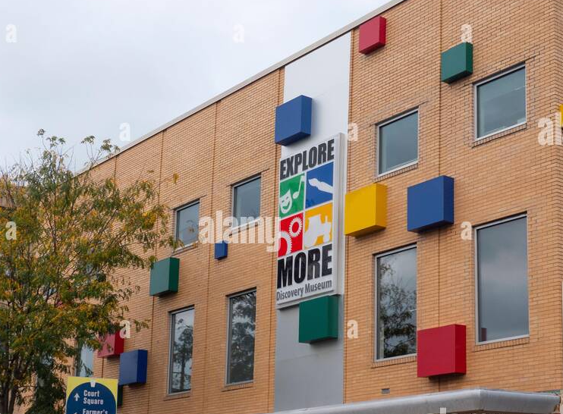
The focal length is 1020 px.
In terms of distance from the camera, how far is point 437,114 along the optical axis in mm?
20650

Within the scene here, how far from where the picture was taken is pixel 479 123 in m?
19.9

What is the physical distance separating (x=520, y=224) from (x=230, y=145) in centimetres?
993

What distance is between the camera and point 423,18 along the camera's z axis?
21.7 meters

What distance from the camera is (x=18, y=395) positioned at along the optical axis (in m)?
24.8

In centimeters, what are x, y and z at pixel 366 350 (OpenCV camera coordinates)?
(174, 295, 2079)

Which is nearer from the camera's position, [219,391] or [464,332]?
[464,332]

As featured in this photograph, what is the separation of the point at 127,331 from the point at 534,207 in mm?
14263

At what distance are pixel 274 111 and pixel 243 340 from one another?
5651 mm

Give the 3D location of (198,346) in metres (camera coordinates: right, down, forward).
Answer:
(-2.12, 3.58, 25.77)

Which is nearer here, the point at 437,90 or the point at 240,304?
the point at 437,90

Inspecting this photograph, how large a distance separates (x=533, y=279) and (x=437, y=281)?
228 cm

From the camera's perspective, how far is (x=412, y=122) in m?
21.5

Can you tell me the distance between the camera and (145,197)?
1084 inches

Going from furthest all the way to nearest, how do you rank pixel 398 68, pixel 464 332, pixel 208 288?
pixel 208 288 → pixel 398 68 → pixel 464 332

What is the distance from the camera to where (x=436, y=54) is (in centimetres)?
2107

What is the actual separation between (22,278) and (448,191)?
35.2ft

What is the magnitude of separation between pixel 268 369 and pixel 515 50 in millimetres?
9002

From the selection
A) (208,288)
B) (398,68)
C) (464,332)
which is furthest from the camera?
(208,288)

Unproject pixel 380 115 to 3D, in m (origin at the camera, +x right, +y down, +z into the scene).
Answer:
(2.13, -1.96, 22.12)

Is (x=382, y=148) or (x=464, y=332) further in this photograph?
(x=382, y=148)

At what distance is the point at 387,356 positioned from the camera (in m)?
20.4

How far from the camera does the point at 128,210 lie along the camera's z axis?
2564 cm
